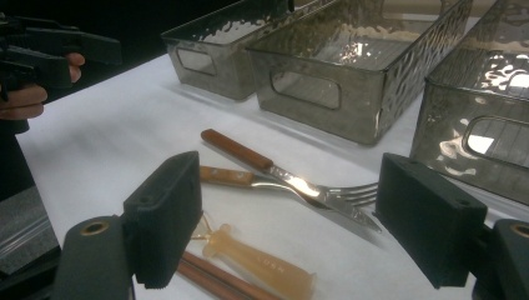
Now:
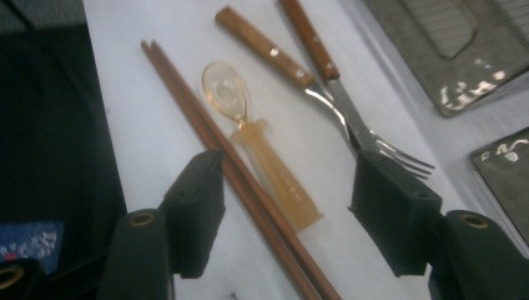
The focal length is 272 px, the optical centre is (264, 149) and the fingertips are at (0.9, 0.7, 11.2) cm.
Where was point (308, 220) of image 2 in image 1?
[303, 287]
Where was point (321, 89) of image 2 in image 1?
[263, 177]
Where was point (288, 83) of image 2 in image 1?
[234, 187]
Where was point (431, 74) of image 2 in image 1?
[342, 126]
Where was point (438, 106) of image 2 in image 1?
[361, 142]
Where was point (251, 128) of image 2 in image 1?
[216, 235]
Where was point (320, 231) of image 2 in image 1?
[322, 294]
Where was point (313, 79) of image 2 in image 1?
[253, 174]
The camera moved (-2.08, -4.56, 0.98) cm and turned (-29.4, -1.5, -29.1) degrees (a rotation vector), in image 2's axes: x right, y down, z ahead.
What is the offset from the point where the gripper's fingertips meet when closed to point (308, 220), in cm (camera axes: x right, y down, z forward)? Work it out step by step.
Match in image 1: (303, 287)
Lens distortion: small
Without the rotation = (303, 287) rotated by (29.4, 1.5, 29.1) degrees = (274, 145)
Disparity in y = 145 − 220 = -75 px
Pixels from centre = 145 − 149 = -4 px
Depth = (focal length × move down − pixels from centre × move ahead) / disparity = (272 × (-4.56) − (-4) × 0.98) / (-75) = (-1240.32 − (-3.92)) / (-75) = -1236.4 / (-75) = 16.5 cm
Right of the camera = (x − centre x) × depth / focal length = (308 − 264) × 16.5 / 272 = 2.7 cm
Down from the camera = (y − centre y) × depth / focal length = (220 − 149) × 16.5 / 272 = 4.3 cm
From the fingertips = (right, down, depth) − fingertips = (2.7, 4.3, 16.5) − (0.9, 0.7, 11.2) = (1.8, 3.6, 5.3) cm
Between the fingers? no
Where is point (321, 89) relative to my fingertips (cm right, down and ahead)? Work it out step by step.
Match in image 1: (263, 177)
Lens distortion: small
Without the rotation = (263, 177) rotated by (29.4, 1.5, 29.1) degrees = (293, 35)
Disparity in y = 35 − 89 = -54 px
Pixels from centre = 35 − 149 = -114 px
Depth = (focal length × move down − pixels from centre × move ahead) / disparity = (272 × (-4.56) − (-114) × 0.98) / (-54) = (-1240.32 − (-111.72)) / (-54) = -1128.6 / (-54) = 20.9 cm
Right of the camera = (x − centre x) × depth / focal length = (321 − 264) × 20.9 / 272 = 4.4 cm
Down from the camera = (y − centre y) × depth / focal length = (89 − 149) × 20.9 / 272 = -4.6 cm
From the fingertips = (right, down, depth) − fingertips = (4.4, -4.6, 20.9) − (0.9, 0.7, 11.2) = (3.5, -5.3, 9.7) cm
Between the fingers? no
